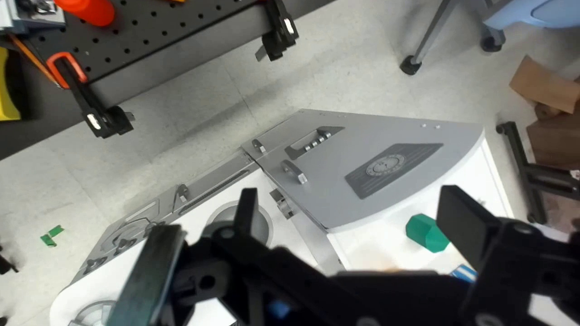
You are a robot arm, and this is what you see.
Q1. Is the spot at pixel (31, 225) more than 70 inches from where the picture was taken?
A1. Nope.

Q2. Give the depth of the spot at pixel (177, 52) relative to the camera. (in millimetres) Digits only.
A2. 434

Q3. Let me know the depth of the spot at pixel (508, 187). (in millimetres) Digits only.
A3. 1556

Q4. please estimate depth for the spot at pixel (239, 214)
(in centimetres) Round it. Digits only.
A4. 13

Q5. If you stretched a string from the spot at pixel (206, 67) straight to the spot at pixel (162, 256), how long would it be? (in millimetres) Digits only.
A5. 1116

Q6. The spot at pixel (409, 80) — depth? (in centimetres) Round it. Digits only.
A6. 134

